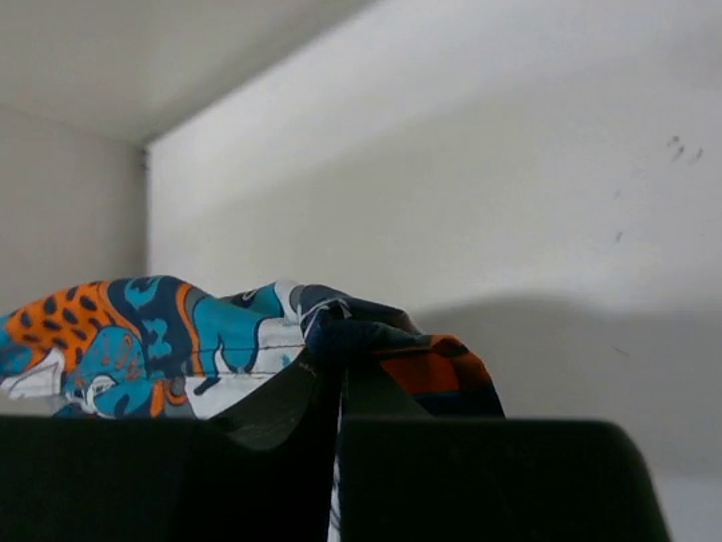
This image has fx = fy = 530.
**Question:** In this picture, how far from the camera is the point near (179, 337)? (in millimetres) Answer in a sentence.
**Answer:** That's 213 millimeters.

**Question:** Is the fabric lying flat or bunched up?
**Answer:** It is bunched up.

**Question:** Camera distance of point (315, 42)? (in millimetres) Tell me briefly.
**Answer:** 695 millimeters.

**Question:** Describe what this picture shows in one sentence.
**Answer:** A piece of colourful patterned cloth in teal, orange, navy and white is at the dark gripper's jaws, with a plain whitish surface behind it.

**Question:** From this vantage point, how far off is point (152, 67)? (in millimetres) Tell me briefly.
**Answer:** Looks like 753 millimeters.

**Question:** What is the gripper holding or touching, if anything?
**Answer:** It appears to be holding a piece of patterned cloth.

